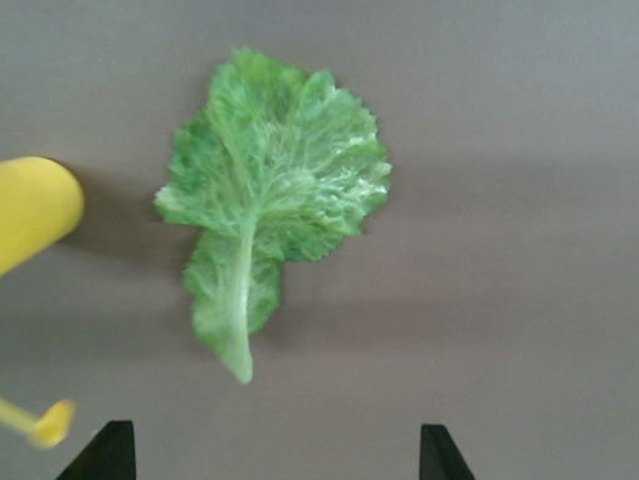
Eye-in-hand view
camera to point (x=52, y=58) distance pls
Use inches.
10.0 in

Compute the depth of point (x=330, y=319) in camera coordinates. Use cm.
30.9 cm

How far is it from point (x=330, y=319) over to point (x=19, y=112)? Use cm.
21.1 cm

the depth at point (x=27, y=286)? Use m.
0.288 m

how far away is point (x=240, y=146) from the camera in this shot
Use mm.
251 mm

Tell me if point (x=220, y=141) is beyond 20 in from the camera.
nope

